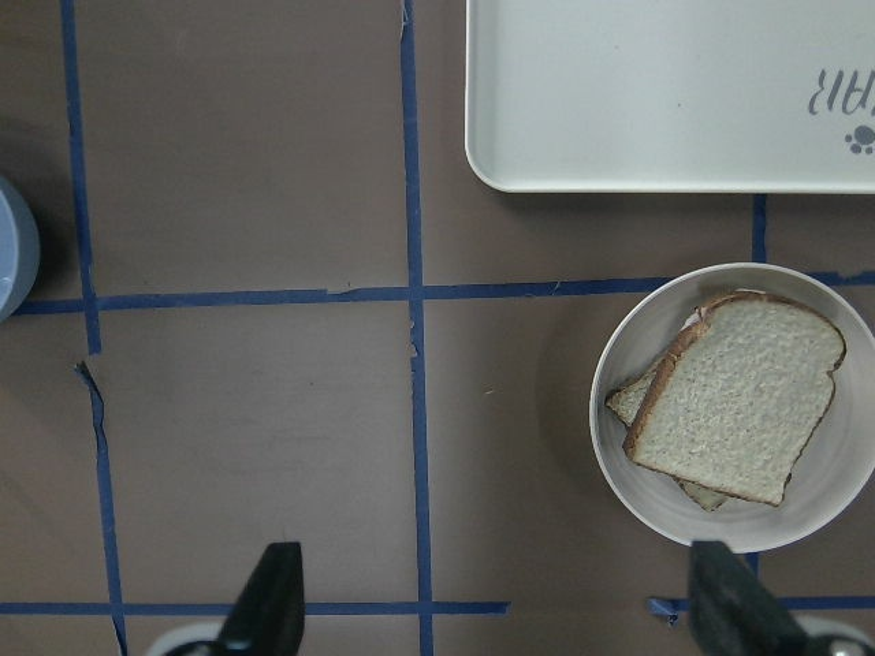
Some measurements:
Input: What advance is still needed to bring the fingertips level with the plate @ (834, 468) in cm?
Output: 28.1 centimetres
Input: The plate @ (834, 468) — left of the gripper or not? (Y/N)
Output: N
